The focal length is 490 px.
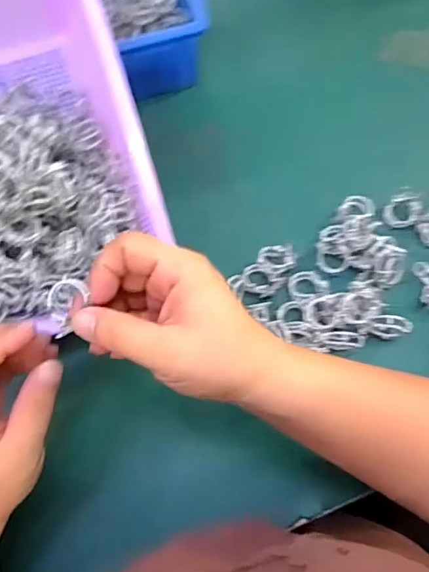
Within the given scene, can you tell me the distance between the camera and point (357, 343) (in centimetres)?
37.3

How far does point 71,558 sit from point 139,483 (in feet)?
0.212

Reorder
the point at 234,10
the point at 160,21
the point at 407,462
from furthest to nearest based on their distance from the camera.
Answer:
the point at 234,10 > the point at 160,21 > the point at 407,462

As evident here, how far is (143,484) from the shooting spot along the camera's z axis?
337 millimetres

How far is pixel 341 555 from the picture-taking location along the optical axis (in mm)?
250

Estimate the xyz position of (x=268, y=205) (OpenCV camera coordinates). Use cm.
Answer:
(4.9, -7.5, 47.0)

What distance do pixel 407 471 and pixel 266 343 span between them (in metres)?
0.106

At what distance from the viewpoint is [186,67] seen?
18.59 inches

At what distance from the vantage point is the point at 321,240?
16.19 inches

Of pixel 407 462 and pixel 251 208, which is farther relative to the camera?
pixel 251 208

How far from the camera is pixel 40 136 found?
13.59 inches

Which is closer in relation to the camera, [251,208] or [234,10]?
[251,208]

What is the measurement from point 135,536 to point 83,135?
0.294 metres

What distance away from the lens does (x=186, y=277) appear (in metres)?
0.247

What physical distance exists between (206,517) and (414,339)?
0.210 m

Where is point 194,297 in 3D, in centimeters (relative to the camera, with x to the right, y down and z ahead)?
(-1.0, 0.6, 24.5)

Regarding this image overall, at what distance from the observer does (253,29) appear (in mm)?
543

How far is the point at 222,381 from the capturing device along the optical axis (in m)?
0.249

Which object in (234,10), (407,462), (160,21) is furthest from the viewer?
(234,10)

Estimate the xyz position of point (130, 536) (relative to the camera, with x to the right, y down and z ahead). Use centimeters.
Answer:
(-5.8, 17.0, 32.3)

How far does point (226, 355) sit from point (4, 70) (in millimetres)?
331

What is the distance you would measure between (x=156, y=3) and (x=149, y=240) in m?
0.305
